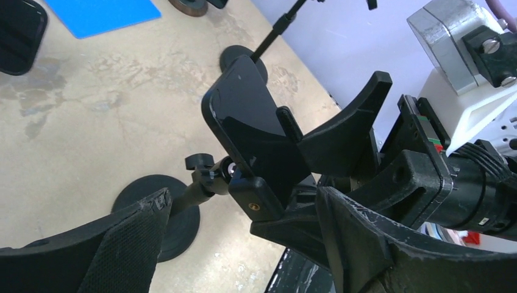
### Tell me the sideways distance I'd have to cover to line up with the phone at pixel (238, 103). Report lengths in metres. Answer in a sentence.
To be in line with the phone at pixel (238, 103), the fingertips should slide 0.007 m left.

### Checking: how far is the phone at pixel (238, 103) from my camera right now in metres? Answer in a sentence.
The depth of the phone at pixel (238, 103) is 0.158 m.

